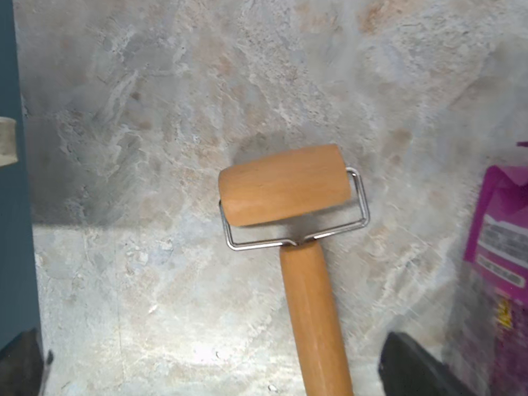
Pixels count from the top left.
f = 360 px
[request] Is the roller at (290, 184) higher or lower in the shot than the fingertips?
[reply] Higher
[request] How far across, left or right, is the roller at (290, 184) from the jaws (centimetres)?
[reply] 3.0 centimetres right
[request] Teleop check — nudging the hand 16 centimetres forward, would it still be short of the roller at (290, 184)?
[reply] No
